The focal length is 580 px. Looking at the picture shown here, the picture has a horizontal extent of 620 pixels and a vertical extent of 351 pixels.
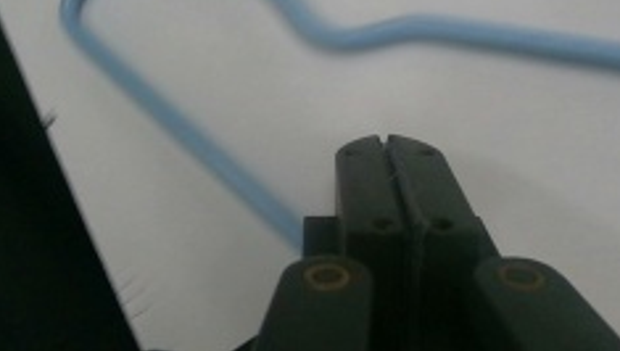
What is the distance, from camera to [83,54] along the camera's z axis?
0.476 ft

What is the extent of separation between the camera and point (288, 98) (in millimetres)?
127

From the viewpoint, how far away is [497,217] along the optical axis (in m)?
0.110

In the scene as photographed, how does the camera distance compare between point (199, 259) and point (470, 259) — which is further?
point (199, 259)

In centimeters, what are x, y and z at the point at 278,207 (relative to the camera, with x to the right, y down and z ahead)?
(-0.7, 0.7, 12.3)

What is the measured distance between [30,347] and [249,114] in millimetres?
74

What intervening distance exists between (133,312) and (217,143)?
0.135ft

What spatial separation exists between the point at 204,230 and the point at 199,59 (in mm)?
40

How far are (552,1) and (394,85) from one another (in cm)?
3.6

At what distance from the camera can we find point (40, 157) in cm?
14.4

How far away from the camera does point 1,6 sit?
15.6 centimetres

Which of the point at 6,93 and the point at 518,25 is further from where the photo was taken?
the point at 6,93

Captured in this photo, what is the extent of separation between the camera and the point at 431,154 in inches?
3.79

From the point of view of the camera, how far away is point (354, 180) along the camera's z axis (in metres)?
0.087

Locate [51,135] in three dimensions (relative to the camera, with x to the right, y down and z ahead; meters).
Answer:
(-0.063, -0.010, 0.143)

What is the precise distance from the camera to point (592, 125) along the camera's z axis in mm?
108

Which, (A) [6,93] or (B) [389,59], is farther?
(A) [6,93]
